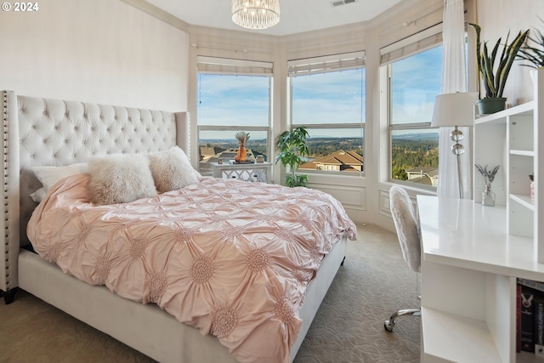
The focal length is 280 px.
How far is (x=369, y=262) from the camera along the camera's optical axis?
9.36 feet

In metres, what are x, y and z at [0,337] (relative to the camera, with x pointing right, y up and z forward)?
(-1.67, -0.96, 1.70)

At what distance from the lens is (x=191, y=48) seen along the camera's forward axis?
4129 millimetres

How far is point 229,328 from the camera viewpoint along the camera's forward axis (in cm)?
115

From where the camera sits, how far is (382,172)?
13.5 feet

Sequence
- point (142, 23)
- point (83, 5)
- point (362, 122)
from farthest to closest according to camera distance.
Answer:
point (362, 122) > point (142, 23) > point (83, 5)

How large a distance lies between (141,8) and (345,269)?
151 inches

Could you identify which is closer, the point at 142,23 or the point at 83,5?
the point at 83,5

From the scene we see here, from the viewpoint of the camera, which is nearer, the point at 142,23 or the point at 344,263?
the point at 344,263

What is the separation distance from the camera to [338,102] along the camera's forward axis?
4.48 metres

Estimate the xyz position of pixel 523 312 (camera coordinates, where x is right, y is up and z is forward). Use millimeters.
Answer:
(896, -467, 986)

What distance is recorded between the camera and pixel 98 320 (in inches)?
64.0

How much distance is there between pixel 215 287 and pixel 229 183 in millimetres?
1999

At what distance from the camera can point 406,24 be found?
3.49 m

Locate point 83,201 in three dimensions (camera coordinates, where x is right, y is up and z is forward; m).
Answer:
(-1.44, -0.16, 2.11)

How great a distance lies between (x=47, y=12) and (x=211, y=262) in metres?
2.87

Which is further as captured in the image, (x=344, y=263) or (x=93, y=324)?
(x=344, y=263)

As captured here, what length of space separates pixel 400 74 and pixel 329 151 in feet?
5.01

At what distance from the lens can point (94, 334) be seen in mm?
1743

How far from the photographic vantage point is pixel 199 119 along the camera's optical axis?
4371 mm

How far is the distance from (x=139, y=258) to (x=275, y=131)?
3.51 m

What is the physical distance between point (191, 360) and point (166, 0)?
3822mm

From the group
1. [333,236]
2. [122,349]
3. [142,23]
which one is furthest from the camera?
[142,23]
